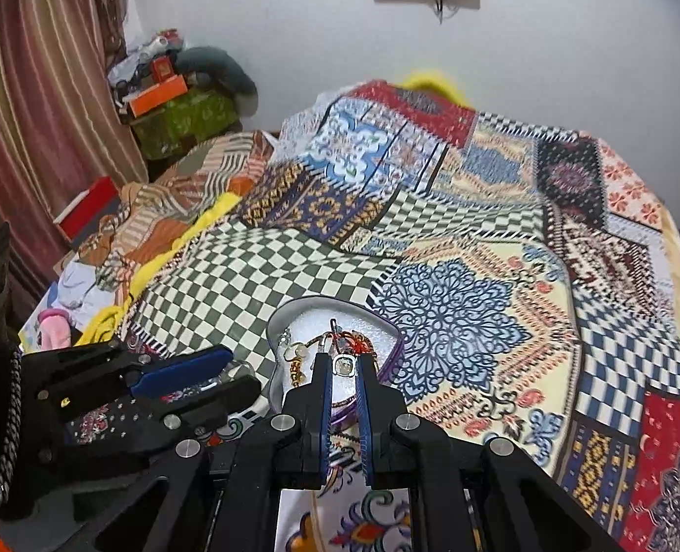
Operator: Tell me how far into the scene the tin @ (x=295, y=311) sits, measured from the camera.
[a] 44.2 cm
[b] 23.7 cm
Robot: b
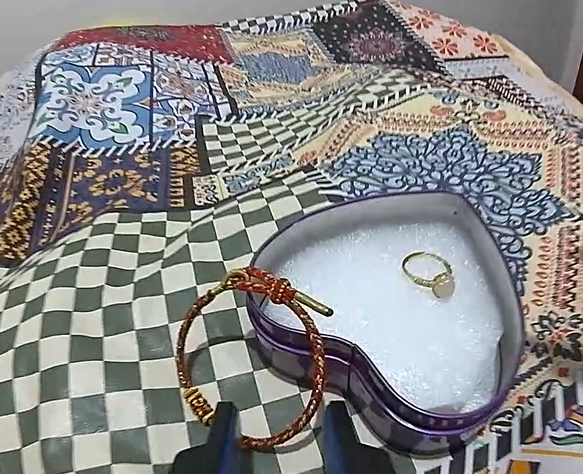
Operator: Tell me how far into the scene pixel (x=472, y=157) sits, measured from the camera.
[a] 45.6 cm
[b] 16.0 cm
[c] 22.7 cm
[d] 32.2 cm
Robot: c
